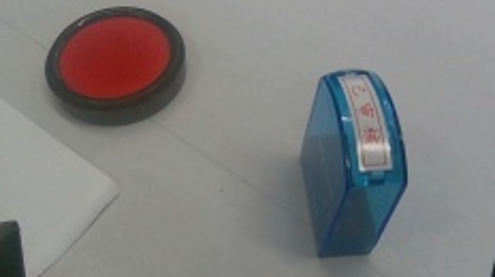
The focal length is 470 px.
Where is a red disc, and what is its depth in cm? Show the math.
Pixel: (114, 56)
Opposite edges: (58, 58), (169, 58)
Size in the image = 169 - 58 = 111 px
Physical size ≈ 5.6 cm
Depth = focal length * physical size / size in the image = 470 * 5.6 / 111 = 23.7 cm
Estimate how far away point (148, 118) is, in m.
0.224
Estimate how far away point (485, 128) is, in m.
0.209
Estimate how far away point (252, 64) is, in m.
0.235
